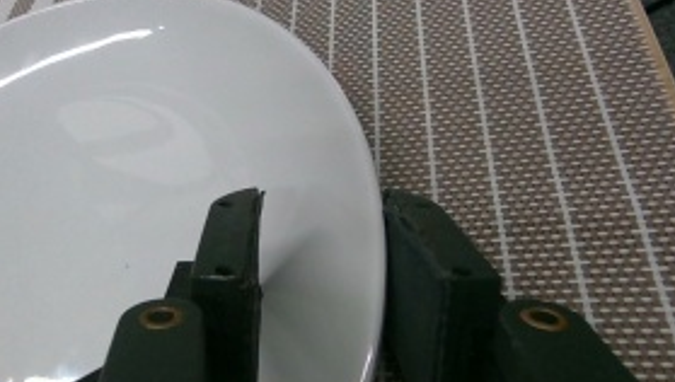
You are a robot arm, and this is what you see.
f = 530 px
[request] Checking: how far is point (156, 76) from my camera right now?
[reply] About 0.156 m.
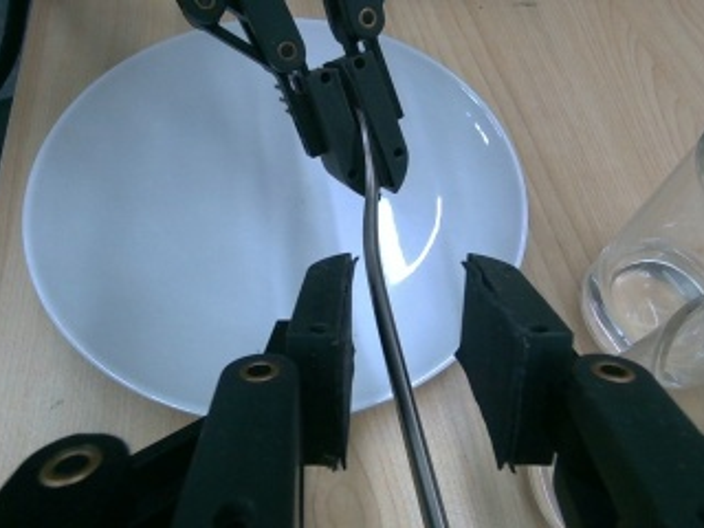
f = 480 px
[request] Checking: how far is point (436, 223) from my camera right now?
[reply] About 0.209 m.
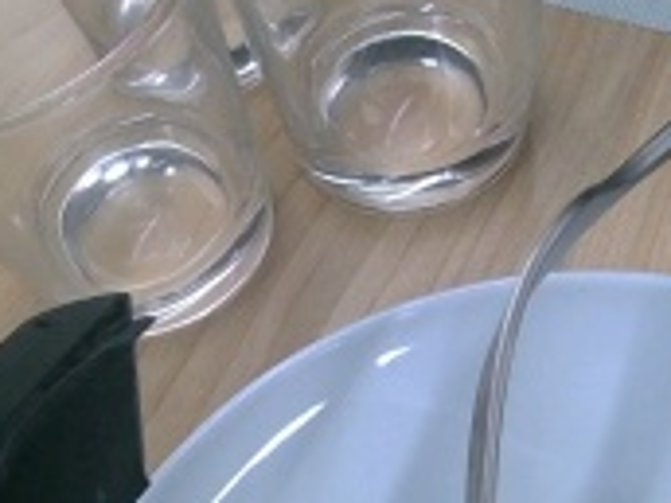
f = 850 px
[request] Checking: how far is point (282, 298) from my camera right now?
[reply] About 0.208 m.
